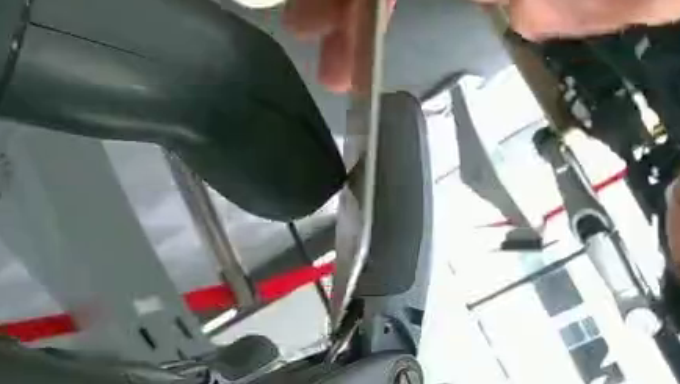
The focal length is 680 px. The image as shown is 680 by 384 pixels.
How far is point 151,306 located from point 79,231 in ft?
0.616

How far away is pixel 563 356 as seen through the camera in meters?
5.779

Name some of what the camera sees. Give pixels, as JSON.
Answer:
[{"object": "card", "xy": [359, 198]}]

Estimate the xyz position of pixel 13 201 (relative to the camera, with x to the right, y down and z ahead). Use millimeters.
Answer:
(-604, 18, 1244)

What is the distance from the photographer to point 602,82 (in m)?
1.856

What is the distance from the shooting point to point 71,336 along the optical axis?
1188 mm

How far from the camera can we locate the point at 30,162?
48.11 inches

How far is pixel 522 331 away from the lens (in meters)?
5.948

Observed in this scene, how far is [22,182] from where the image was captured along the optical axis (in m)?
1.228

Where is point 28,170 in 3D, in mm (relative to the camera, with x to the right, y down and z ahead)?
(-562, -39, 1221)

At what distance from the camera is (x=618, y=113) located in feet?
5.875

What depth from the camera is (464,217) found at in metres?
6.266
